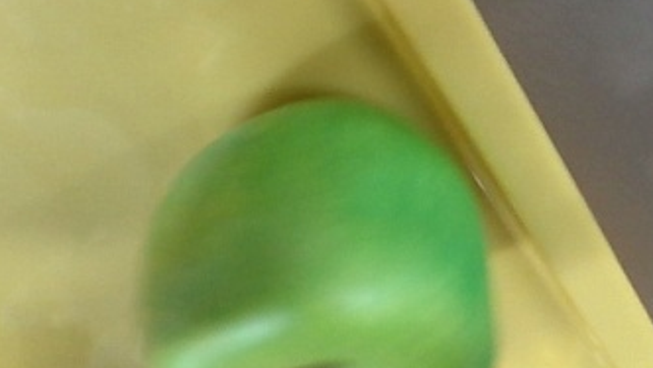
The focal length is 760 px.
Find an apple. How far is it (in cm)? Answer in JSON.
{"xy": [321, 323], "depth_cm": 15.8}
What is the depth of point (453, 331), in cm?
16.7
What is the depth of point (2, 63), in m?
0.200
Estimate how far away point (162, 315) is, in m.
0.171
